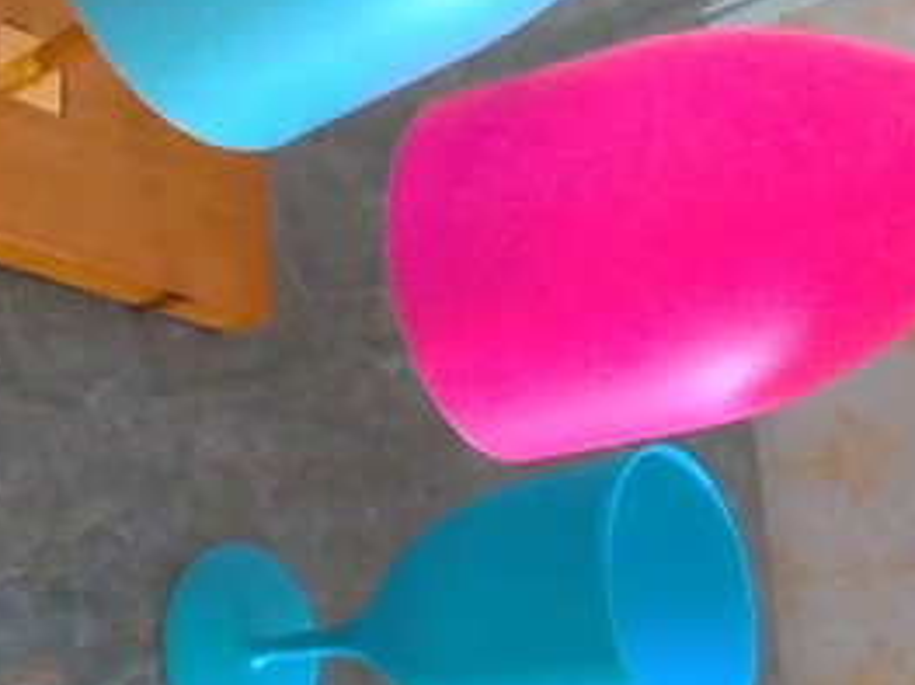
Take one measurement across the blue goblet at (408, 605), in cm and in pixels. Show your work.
Actual size ≈ 18.5 cm
Edge pixels: (164, 610), (755, 599)
Size in the image = √((755 − 164)² + (610 − 599)²) = 591 px
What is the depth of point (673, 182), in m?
0.244
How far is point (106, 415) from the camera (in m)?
0.451
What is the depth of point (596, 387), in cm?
26.2
